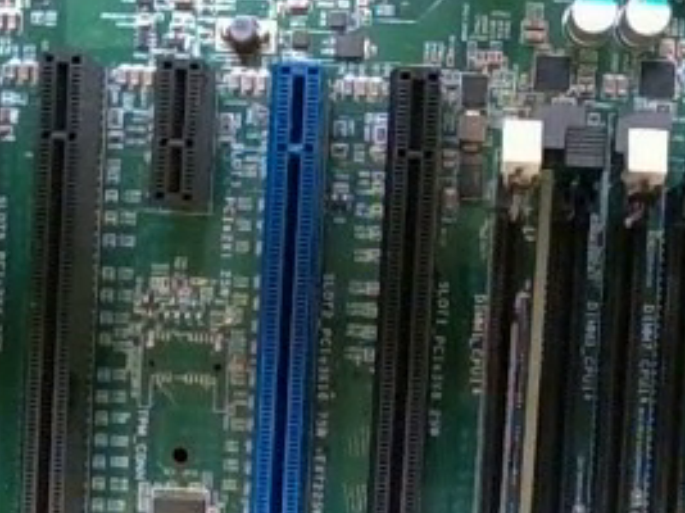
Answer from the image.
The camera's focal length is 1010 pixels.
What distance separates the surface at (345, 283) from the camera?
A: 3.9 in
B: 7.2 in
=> B
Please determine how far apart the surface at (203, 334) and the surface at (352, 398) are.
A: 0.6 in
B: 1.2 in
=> B
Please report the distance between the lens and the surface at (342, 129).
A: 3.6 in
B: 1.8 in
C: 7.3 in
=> C
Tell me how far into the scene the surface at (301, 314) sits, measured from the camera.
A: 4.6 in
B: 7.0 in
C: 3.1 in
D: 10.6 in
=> B
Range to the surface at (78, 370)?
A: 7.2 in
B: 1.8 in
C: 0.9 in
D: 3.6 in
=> A
